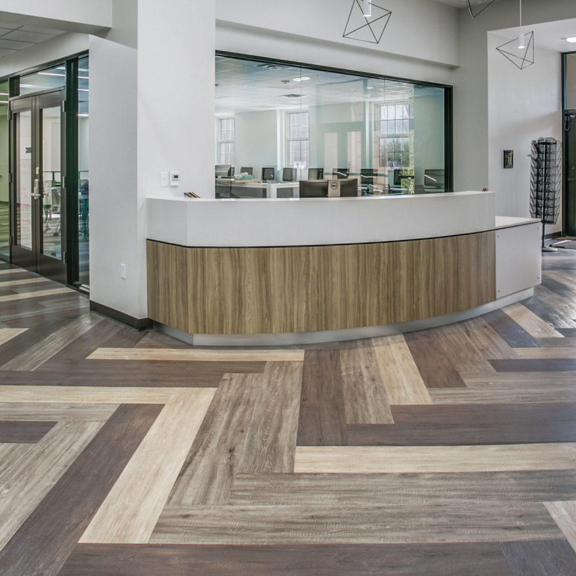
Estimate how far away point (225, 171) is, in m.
6.488
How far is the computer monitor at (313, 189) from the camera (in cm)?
536.7
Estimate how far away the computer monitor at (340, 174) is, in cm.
794.1
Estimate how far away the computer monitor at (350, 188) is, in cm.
548.0
